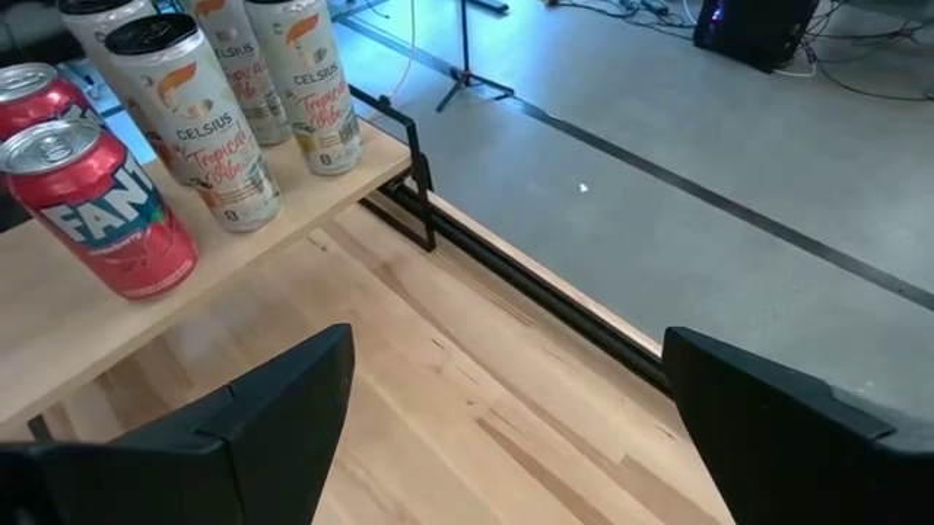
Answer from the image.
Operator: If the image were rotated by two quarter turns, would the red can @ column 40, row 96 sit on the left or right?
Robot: right
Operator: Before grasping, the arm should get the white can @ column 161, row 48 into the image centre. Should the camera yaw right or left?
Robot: left
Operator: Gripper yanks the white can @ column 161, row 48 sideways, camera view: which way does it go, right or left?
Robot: right
